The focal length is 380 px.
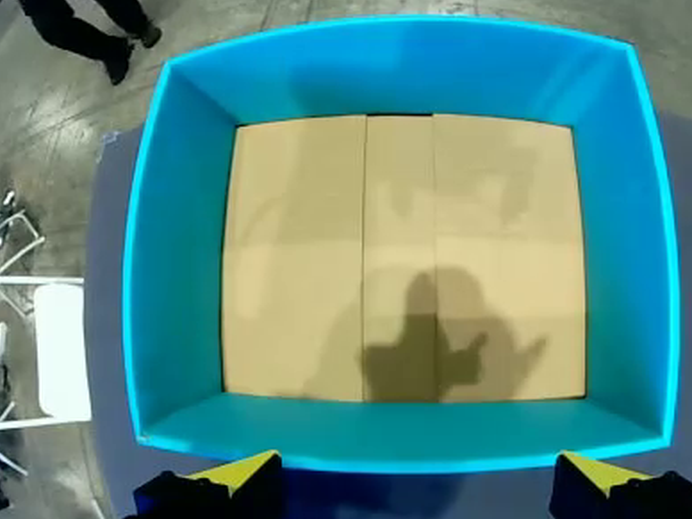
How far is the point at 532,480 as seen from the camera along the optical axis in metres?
0.29

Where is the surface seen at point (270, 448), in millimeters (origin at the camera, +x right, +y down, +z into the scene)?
(-52, 115, 213)

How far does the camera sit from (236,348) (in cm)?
35.8

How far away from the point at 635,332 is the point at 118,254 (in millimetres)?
539

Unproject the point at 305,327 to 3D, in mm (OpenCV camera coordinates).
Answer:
(-38, 62, 348)

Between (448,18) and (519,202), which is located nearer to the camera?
(448,18)

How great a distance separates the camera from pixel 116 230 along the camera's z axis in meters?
0.42

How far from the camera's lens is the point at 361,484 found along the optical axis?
32.0cm

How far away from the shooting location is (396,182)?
13.83 inches

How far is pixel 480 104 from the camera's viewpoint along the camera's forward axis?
326 millimetres

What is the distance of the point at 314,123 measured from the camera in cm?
37.6

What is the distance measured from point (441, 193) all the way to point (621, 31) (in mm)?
1548

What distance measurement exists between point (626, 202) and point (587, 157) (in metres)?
0.09

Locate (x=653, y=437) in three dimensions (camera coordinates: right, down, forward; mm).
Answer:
(190, 108, 158)

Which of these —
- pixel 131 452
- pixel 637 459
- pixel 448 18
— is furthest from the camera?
pixel 131 452

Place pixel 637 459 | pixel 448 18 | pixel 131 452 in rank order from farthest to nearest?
pixel 131 452 → pixel 637 459 → pixel 448 18

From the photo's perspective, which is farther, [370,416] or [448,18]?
[370,416]

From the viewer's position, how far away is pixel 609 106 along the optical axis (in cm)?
23.9

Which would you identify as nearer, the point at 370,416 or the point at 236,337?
the point at 370,416

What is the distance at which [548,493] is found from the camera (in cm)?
28.0

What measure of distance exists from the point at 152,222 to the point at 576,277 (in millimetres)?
371

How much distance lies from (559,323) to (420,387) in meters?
0.14

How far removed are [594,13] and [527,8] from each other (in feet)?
1.06
